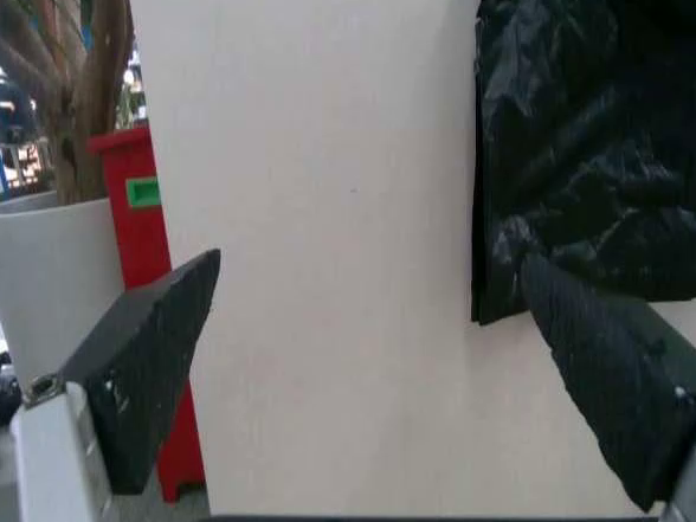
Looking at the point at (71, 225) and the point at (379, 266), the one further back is the point at (71, 225).
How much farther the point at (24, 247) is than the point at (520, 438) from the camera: 10.9 cm.
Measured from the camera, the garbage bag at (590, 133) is 46.3 cm away.
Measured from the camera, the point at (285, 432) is 59.6 cm away.
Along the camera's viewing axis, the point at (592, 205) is 48.3 cm out.
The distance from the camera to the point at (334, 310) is 55.8 cm.
